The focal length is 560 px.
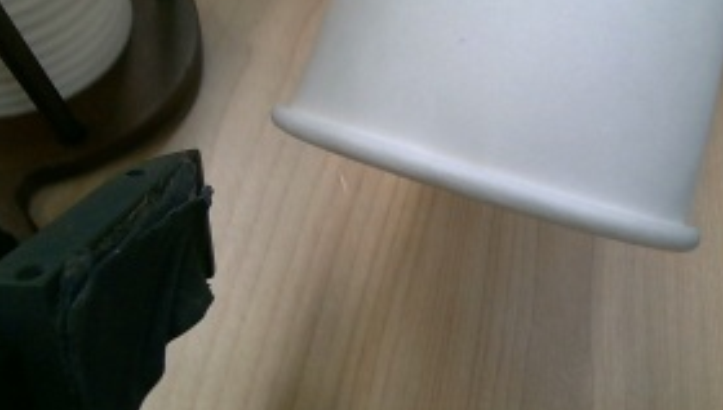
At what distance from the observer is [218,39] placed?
21.1 centimetres

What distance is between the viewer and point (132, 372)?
7.0 centimetres

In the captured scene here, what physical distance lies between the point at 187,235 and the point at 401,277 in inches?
4.22

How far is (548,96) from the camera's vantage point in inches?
2.20

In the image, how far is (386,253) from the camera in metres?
0.181

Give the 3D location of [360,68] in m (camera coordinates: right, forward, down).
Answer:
(0.000, 0.062, -0.015)

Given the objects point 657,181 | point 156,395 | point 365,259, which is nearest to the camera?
point 657,181

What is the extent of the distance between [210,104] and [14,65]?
6.7 cm

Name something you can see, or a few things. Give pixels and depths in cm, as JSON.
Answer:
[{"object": "cup", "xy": [515, 50], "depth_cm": 5.6}]

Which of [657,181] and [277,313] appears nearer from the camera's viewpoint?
[657,181]

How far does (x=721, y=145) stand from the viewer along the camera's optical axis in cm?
21.8

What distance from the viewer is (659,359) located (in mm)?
175

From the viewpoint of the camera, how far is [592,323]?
0.178 metres

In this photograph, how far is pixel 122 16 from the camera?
0.184 m

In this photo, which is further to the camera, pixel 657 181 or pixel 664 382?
pixel 664 382

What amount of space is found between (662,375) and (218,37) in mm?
194

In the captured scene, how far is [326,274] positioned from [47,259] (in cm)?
11.8

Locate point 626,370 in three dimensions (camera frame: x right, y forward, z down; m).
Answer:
(0.083, 0.172, 0.052)
